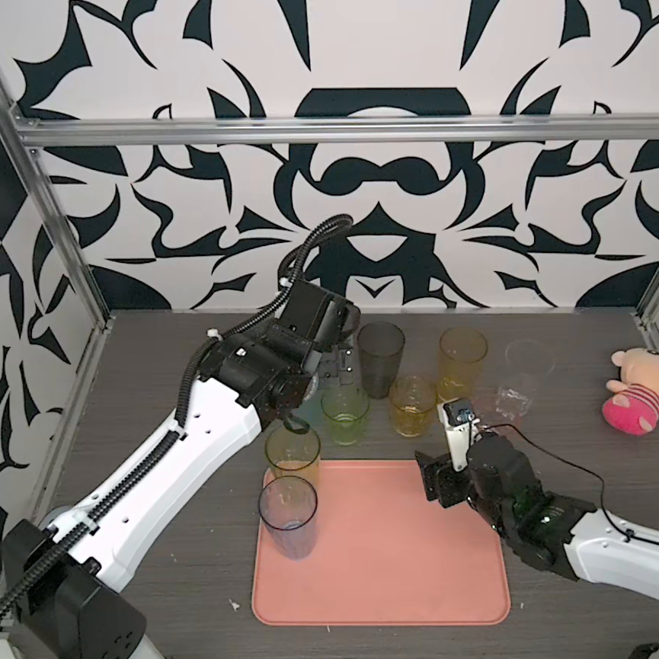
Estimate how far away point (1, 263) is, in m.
0.951
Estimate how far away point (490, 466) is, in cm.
65.2
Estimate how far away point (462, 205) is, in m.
1.103
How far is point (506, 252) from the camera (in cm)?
119.6
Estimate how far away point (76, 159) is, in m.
1.028
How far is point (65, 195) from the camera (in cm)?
106.9
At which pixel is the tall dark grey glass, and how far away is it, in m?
(383, 342), 1.015 m
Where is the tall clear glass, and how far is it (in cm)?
(526, 362), 98.1 cm
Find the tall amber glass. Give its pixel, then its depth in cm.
(462, 348), 100.2 cm
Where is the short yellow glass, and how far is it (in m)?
(411, 398), 1.046 m
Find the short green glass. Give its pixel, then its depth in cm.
(345, 413), 106.1 cm
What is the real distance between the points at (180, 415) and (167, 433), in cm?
1.9
